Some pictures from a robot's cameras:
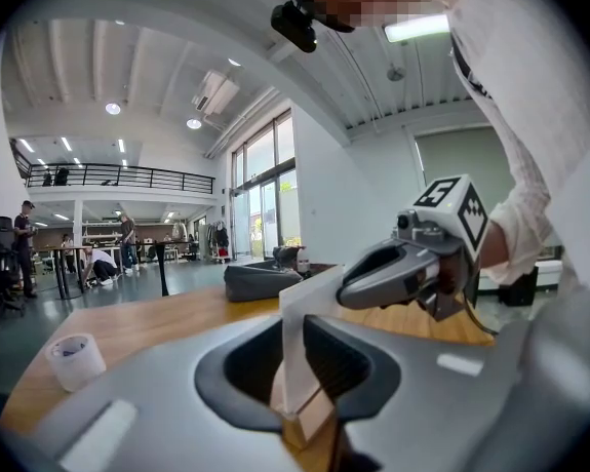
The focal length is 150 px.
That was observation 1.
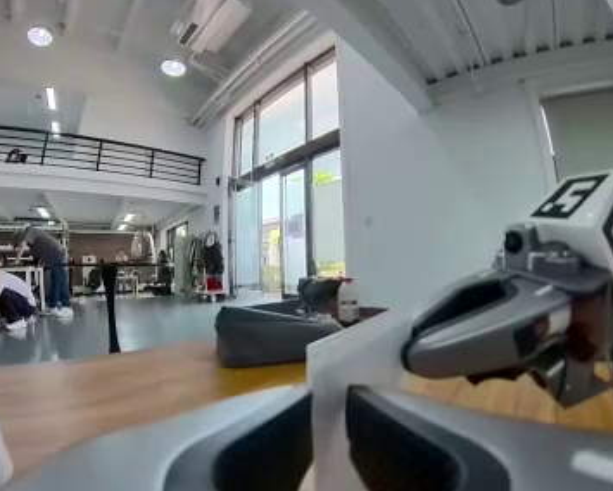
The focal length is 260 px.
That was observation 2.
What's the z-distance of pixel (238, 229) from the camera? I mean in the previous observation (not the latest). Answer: 4.81 m
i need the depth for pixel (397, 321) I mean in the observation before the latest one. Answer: 0.33 m
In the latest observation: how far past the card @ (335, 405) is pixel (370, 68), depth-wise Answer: 2.82 m
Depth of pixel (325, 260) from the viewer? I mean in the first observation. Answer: 2.99 m
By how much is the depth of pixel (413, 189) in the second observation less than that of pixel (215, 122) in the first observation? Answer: 1.35 m
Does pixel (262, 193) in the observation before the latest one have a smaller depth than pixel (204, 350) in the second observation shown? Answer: No
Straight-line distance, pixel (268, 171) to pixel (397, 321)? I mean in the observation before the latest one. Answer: 4.36 m
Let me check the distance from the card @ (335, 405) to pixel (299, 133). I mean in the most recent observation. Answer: 4.59 m
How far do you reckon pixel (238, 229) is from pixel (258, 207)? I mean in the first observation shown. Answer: 1.01 m
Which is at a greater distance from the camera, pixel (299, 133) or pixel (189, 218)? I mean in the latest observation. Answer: Pixel (189, 218)
